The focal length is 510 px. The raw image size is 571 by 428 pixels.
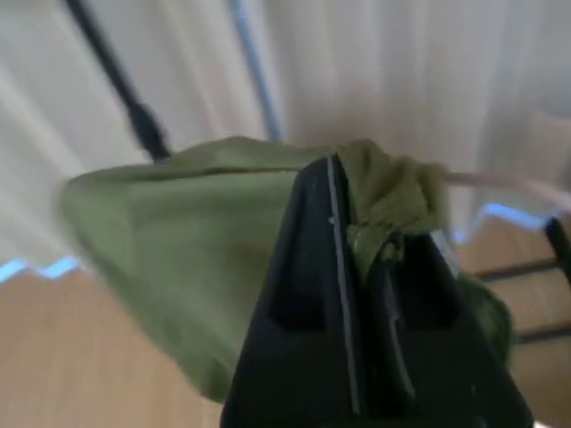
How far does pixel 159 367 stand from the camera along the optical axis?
1280 mm

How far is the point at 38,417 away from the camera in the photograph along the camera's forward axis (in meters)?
1.278

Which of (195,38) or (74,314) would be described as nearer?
(195,38)

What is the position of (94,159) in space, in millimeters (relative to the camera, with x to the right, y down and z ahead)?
(-380, -111, 1029)

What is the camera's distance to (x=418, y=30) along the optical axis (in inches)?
32.49

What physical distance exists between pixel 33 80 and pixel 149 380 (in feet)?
2.496

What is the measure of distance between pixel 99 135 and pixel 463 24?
0.691 metres

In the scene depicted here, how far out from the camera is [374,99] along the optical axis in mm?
915

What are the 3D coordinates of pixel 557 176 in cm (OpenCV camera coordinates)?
(62.5, -8.7, 113.6)

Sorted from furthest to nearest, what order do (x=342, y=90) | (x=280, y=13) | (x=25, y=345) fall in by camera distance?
(x=25, y=345), (x=342, y=90), (x=280, y=13)

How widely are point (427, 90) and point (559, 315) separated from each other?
0.639 m

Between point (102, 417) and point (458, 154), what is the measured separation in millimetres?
1028

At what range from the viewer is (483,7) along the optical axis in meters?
0.751

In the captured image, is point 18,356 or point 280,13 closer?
point 280,13

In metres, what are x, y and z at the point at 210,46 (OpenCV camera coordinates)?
(-0.120, -0.272, 0.817)

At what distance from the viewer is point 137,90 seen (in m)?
0.858

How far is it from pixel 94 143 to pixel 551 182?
3.302 feet

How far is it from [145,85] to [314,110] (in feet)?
1.010

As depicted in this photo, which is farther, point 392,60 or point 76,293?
point 76,293

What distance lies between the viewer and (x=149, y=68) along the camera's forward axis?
84.5 centimetres

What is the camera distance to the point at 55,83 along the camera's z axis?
0.872m

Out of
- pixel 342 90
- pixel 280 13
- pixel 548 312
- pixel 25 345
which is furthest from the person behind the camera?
pixel 25 345

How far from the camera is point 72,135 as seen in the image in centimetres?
96.4
